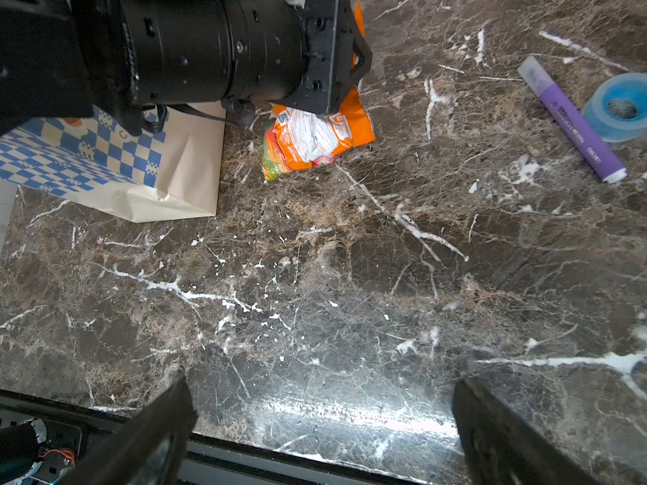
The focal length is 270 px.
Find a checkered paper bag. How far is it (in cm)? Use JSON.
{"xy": [146, 177], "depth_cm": 27.7}
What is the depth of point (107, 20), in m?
0.12
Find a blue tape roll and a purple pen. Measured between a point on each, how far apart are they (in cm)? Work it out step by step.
Blue tape roll: at (634, 95), depth ≈ 23.1 cm
Purple pen: at (601, 159), depth ≈ 22.9 cm
Gap in the image plane ≈ 6.0 cm
Depth gap = 23.1 − 22.9 = 0.2 cm
Straight-line distance = √(gap in the image plane² + depth gap²) = √(6.0² + 0.2²) = 6.0 cm
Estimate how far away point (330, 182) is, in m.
0.33
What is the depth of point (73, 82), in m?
0.10
